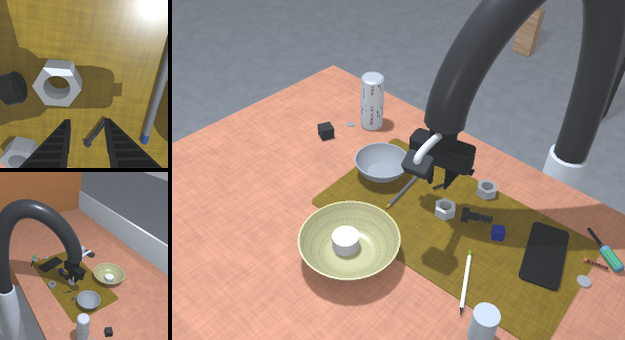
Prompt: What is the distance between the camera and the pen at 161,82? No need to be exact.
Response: The pen at 161,82 lies at roughly 7 in from the camera.

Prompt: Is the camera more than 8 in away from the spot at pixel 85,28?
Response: no

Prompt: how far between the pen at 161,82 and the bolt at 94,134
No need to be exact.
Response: The bolt at 94,134 lies at a distance from the pen at 161,82 of about 4 in.

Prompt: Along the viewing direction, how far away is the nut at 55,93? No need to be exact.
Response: The nut at 55,93 is at a depth of 7 in.

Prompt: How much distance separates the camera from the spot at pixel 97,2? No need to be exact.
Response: From the viewpoint of this photo, the spot at pixel 97,2 is 6 in away.

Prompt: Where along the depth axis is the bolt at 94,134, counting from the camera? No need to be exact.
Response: The estimated depth of the bolt at 94,134 from the camera is 8 in.

